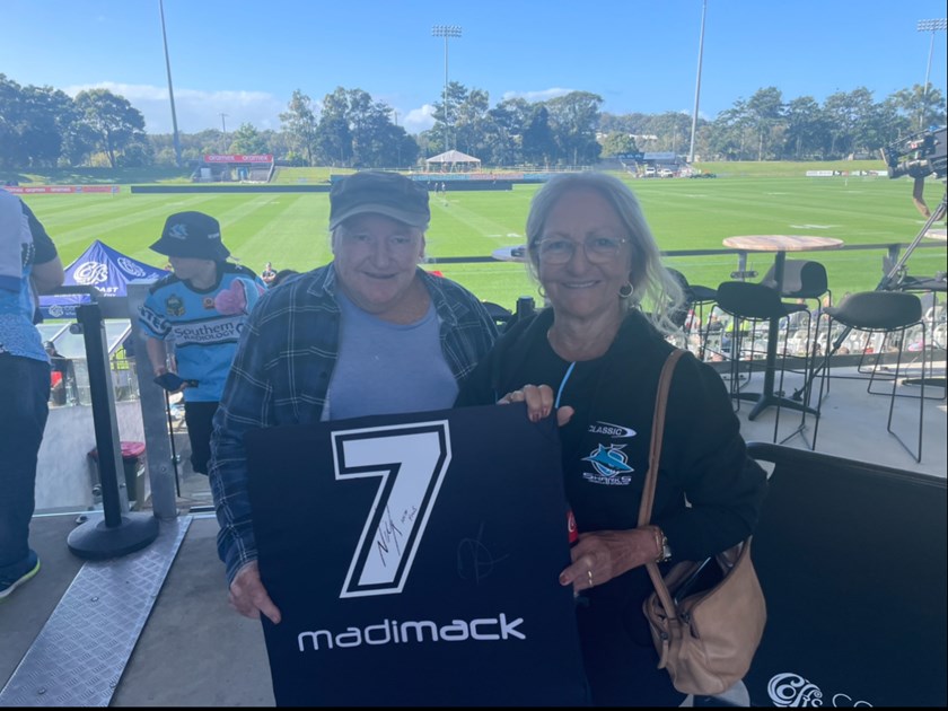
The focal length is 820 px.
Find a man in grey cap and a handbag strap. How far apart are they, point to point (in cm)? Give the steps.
Man in grey cap: at (342, 350), depth: about 136.1 cm
Handbag strap: at (655, 473), depth: about 114.0 cm
Difference across the image: about 50.1 cm
Depth difference = 136.1 - 114.0 = 22.1 cm
Total distance = sqrt(difference across the image^2 + depth difference^2) = sqrt(50.1^2 + 22.1^2) = 54.8 cm
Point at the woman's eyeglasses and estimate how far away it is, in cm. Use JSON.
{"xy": [570, 246], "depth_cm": 126.7}
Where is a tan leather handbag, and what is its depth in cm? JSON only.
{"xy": [707, 614], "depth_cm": 114.8}
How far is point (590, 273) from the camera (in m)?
1.26
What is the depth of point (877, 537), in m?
1.15
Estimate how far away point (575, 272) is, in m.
1.26
